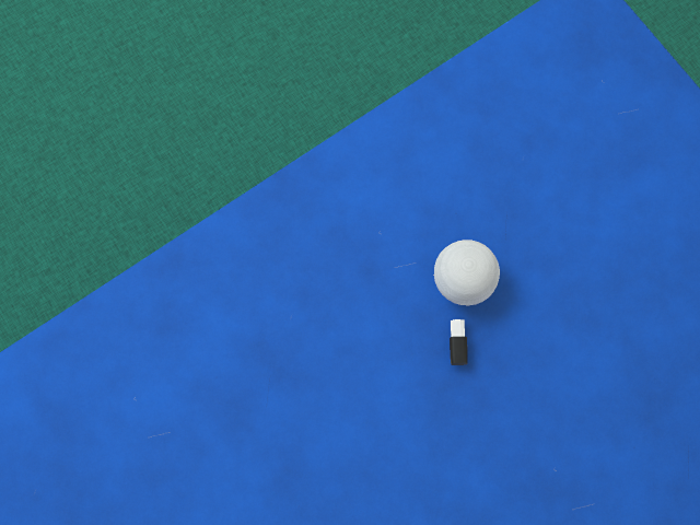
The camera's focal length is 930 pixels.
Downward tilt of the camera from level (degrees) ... 75
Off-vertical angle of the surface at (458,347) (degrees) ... 90
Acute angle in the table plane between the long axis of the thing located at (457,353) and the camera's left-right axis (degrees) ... 89
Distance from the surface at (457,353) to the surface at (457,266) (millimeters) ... 79
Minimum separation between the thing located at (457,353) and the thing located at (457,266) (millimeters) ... 13
